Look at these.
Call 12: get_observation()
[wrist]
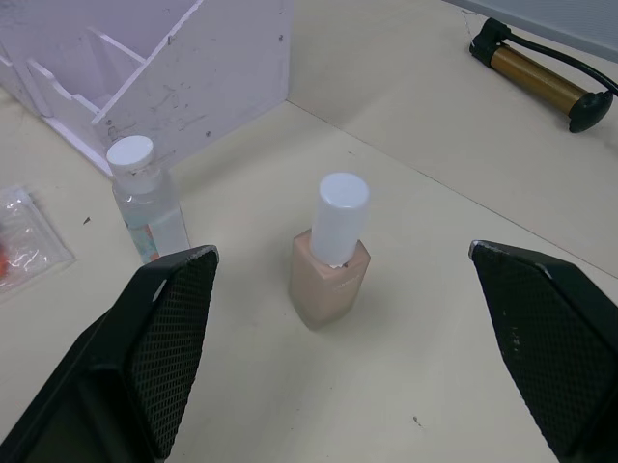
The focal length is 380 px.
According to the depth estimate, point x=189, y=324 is 8.1 centimeters from the camera.
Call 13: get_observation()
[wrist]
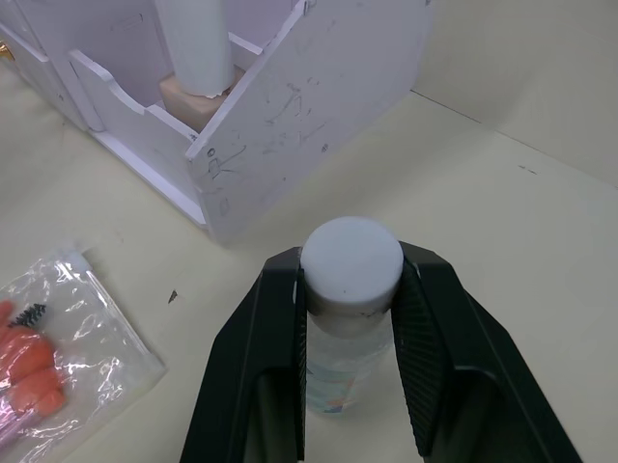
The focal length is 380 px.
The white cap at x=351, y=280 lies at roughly 8.0 centimeters from the camera.
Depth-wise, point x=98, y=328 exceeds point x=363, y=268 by 9.3 centimeters.
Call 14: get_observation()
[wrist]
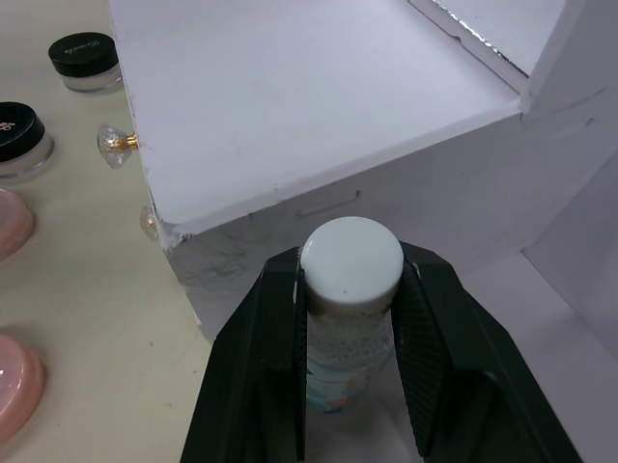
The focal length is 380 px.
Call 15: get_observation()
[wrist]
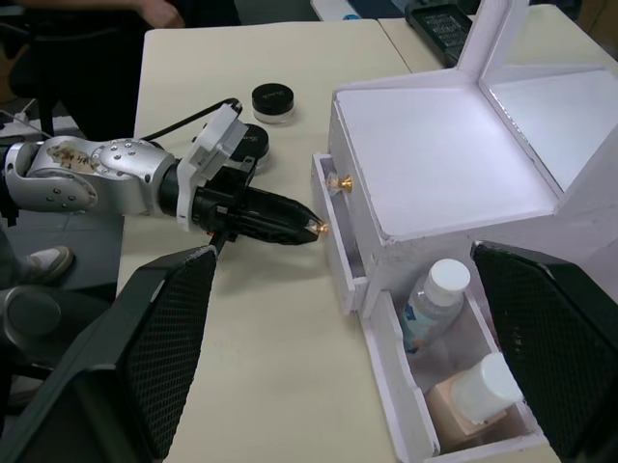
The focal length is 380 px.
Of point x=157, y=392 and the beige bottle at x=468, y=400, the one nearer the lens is point x=157, y=392.
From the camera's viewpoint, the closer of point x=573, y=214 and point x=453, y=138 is point x=573, y=214.
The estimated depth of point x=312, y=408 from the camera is 28.0 centimeters.
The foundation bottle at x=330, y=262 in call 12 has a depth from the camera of 19.3 centimeters.
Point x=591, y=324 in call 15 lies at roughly 6.2 centimeters from the camera.
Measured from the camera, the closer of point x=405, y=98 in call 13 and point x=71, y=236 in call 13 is point x=71, y=236 in call 13.
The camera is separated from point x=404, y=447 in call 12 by 20.1 centimeters.
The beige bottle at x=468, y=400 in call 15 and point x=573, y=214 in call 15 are 13.6 centimeters apart.
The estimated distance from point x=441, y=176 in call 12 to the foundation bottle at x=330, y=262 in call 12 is 18.6 centimeters.
